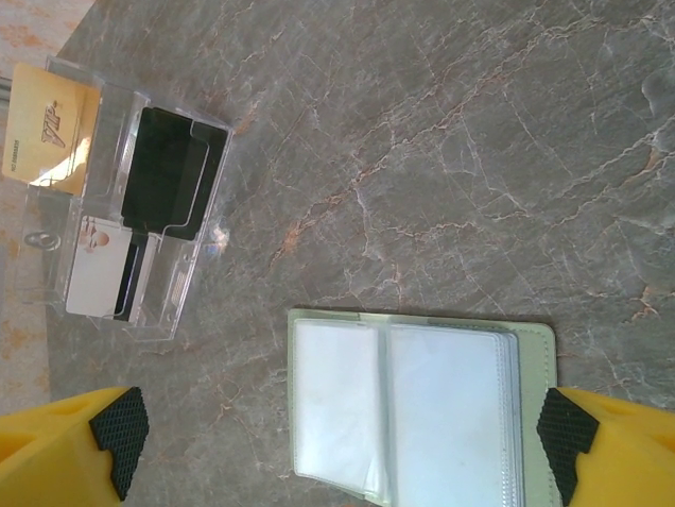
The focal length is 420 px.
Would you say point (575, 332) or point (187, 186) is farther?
point (187, 186)

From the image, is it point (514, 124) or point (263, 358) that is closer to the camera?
point (514, 124)

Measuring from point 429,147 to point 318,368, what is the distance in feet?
0.455

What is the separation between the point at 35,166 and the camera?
0.318 m

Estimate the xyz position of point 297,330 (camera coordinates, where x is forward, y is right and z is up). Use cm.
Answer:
(25.6, -2.4, -4.7)

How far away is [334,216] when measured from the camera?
9.86 inches

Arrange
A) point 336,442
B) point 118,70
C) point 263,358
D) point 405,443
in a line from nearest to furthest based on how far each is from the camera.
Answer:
point 405,443
point 336,442
point 263,358
point 118,70

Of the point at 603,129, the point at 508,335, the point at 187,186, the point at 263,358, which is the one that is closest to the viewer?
the point at 603,129

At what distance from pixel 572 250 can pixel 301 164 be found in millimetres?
166

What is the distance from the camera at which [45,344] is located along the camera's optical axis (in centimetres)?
66.0

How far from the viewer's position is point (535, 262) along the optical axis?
0.177 metres

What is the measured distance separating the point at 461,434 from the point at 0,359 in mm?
707

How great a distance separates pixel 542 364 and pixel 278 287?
17.0 centimetres

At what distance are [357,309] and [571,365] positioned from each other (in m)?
0.112

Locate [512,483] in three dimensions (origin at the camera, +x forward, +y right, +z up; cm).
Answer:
(18.2, 7.7, -10.1)

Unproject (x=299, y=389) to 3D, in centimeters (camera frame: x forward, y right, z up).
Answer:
(25.3, -2.3, -8.3)

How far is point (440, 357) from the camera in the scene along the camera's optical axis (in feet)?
0.654

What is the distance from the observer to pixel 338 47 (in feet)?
0.815

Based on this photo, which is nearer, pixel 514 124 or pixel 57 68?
pixel 514 124

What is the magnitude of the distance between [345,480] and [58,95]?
0.330m

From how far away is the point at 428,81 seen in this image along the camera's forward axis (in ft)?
0.688

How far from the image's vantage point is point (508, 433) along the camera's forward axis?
18.3 cm

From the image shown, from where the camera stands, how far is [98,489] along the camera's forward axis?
77mm
